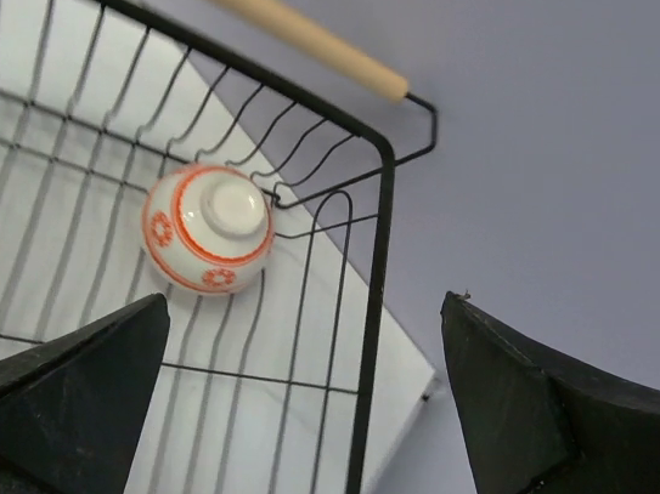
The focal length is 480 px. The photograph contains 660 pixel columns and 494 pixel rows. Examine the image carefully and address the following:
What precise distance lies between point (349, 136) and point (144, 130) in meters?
0.180

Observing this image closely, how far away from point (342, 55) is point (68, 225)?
0.244 metres

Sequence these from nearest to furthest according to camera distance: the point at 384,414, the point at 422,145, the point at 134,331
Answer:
the point at 134,331 → the point at 422,145 → the point at 384,414

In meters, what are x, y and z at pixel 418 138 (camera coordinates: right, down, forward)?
(0.067, -0.081, 0.362)

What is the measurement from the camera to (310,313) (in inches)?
18.77

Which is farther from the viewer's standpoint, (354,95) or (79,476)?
(354,95)

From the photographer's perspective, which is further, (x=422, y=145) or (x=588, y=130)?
(x=422, y=145)

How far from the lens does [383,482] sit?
1.742 ft

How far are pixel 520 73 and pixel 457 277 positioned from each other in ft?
0.664

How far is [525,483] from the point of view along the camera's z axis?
89mm

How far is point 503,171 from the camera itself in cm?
33.7

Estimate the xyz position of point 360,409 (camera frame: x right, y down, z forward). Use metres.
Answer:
(0.020, 0.109, 0.319)

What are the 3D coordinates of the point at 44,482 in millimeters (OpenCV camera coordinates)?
(-52, 43, 85)

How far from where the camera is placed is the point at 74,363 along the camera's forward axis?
3.75 inches

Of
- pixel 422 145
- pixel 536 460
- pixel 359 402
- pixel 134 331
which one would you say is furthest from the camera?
pixel 422 145

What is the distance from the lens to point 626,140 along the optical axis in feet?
0.902

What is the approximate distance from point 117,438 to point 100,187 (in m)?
0.315

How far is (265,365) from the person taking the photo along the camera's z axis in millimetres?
439

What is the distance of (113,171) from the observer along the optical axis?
39.0 centimetres

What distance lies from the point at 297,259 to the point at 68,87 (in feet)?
0.818

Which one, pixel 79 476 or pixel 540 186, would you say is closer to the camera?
pixel 79 476

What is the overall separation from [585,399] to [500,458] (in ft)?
0.126

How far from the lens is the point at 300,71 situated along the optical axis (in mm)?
381
